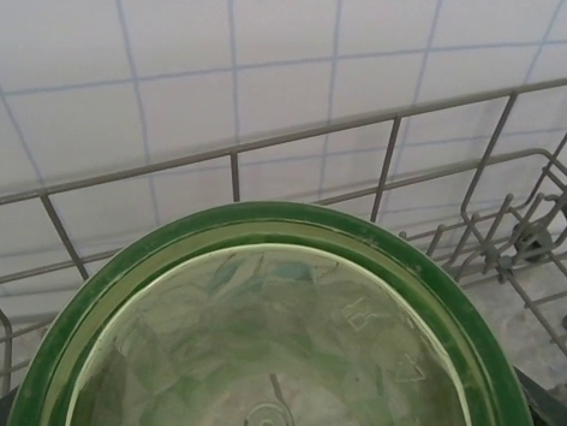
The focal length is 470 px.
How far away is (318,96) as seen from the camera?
1.039 feet

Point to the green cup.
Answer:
(267, 355)

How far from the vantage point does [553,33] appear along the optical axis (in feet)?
1.012

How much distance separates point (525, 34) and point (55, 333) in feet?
1.077

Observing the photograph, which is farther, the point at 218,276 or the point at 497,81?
the point at 497,81

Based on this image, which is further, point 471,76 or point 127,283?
point 471,76

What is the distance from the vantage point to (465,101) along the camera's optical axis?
1.100ft

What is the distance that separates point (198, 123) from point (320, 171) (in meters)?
0.105

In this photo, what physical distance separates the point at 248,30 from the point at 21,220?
0.230m

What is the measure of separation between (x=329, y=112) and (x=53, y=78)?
0.179 m

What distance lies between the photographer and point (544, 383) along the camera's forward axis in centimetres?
7.8

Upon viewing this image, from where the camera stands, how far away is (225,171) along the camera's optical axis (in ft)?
1.161

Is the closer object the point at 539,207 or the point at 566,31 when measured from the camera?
the point at 566,31

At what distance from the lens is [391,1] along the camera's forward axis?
0.901ft

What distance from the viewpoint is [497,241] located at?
1.327ft

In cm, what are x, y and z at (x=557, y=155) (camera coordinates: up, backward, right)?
(4.8, -39.9, 23.0)

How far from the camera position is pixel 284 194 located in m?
0.381

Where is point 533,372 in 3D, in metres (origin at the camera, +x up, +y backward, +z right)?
(-0.027, -0.081, 0.042)
